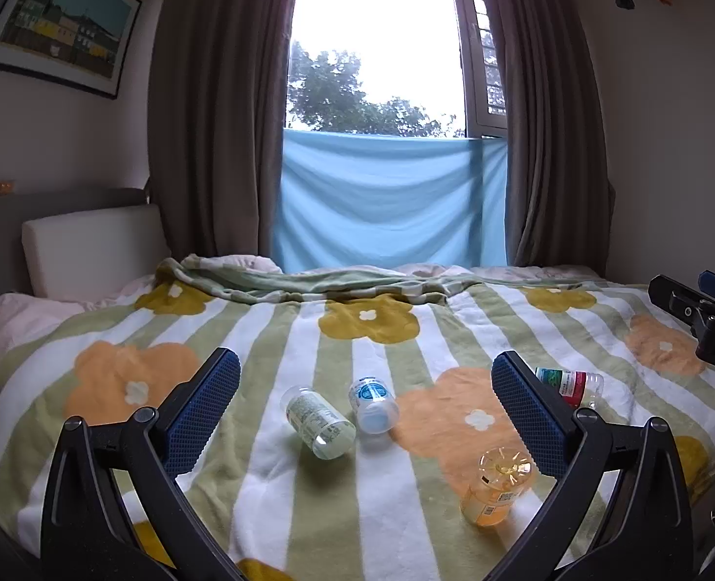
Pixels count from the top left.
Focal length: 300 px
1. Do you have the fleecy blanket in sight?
yep
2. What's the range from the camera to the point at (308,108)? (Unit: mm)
about 1264 mm
